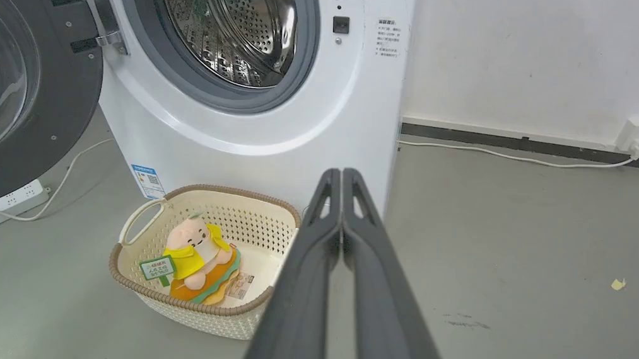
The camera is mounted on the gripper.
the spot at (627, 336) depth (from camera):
534 mm.
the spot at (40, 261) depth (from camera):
722 mm.
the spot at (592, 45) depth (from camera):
728 mm.
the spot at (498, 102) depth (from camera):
897 mm.
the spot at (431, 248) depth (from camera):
710 mm.
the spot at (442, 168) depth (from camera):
927 mm.
